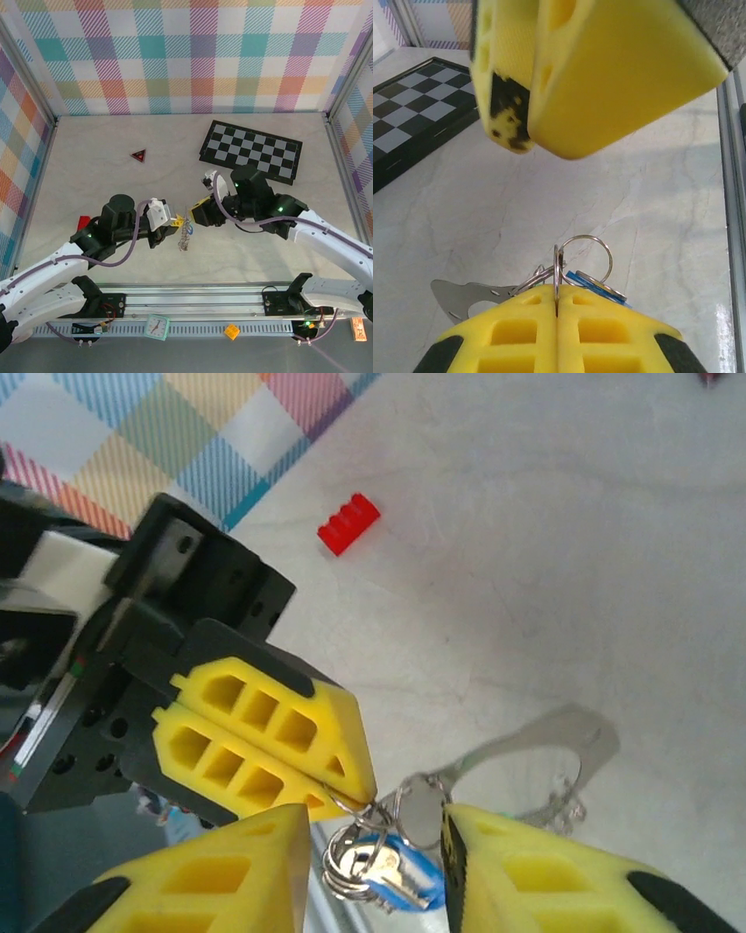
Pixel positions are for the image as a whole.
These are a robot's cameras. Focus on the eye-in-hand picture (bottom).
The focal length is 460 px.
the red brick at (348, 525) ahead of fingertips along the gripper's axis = 16.4 inches
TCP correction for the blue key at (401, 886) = 0.4 inches to the right, 2.2 inches down
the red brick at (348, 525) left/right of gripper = left
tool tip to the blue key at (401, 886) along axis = 1.1 inches
